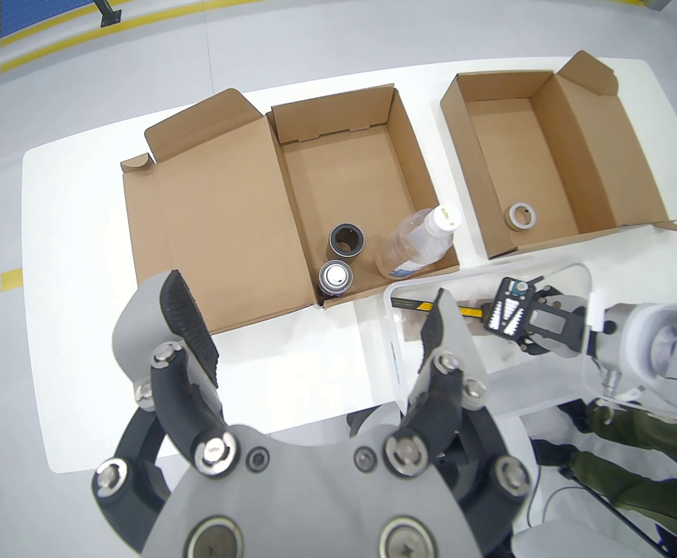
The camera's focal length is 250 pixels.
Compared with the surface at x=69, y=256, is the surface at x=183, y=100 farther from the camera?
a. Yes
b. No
a
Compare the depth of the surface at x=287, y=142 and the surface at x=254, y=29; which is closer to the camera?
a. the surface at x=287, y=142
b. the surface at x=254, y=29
a
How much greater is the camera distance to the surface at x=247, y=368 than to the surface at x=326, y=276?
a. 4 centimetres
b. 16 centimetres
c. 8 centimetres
c
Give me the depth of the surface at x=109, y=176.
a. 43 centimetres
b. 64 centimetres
a
